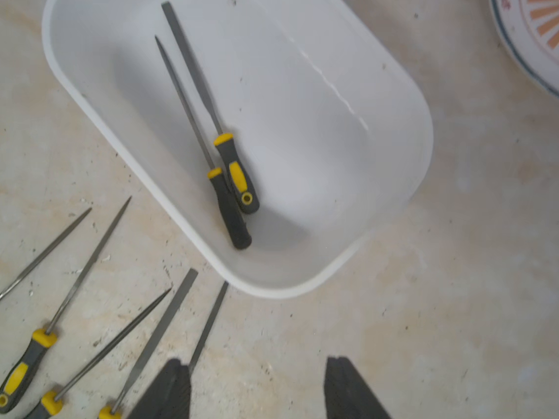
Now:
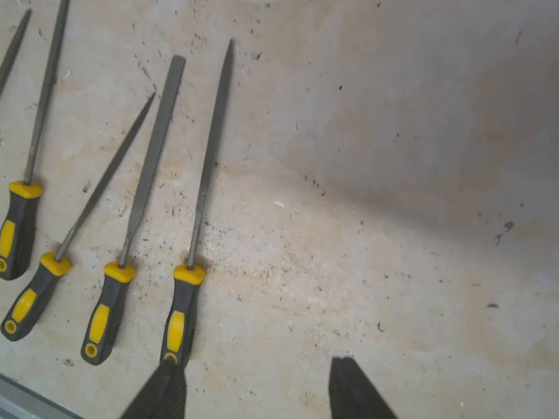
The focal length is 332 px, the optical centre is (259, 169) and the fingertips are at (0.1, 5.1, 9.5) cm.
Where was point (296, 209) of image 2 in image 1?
[252, 386]
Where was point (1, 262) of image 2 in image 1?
[2, 398]
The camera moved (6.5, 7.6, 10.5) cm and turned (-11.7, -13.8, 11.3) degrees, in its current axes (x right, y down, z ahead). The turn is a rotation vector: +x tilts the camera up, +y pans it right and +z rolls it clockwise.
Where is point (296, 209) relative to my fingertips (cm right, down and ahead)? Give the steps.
Match in image 1: (252, 386)
Lens distortion: small, but non-square pixels can throw off triangulation
Estimated depth: about 16.9 cm
Right of the camera = (x - centre x) * depth / focal length = (296 - 259) * 16.9 / 332 = 1.9 cm
Down from the camera = (y - centre y) * depth / focal length = (209 - 169) * 16.9 / 332 = 2.0 cm
From the fingertips = (right, down, depth) - fingertips = (1.9, 2.0, 16.9) - (0.1, 5.1, 9.5) = (1.8, -3.1, 7.4) cm
Between the fingers? no
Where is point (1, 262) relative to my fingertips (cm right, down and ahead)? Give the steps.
Match in image 1: (2, 398)
Lens distortion: small
Without the rotation = (2, 398) rotated by (11.7, 13.8, -11.3) degrees = (162, 318)
Parallax in x = 162 - 1 = 161 px
Pixels from centre = 162 - 259 = -97 px
Depth = (focal length * move right - pixels from centre * move ahead) / parallax = (332 * 6.5 - (-97) * 10.5) / 161 = (2158 - (-1018.5)) / 161 = 3176.5 / 161 = 19.7 cm
Right of the camera: about -15.4 cm
Down from the camera: about 5.1 cm
From the fingertips = (right, down, depth) - fingertips = (-15.4, 5.1, 19.7) - (0.1, 5.1, 9.5) = (-15.5, 0.0, 10.2) cm
Between the fingers? no
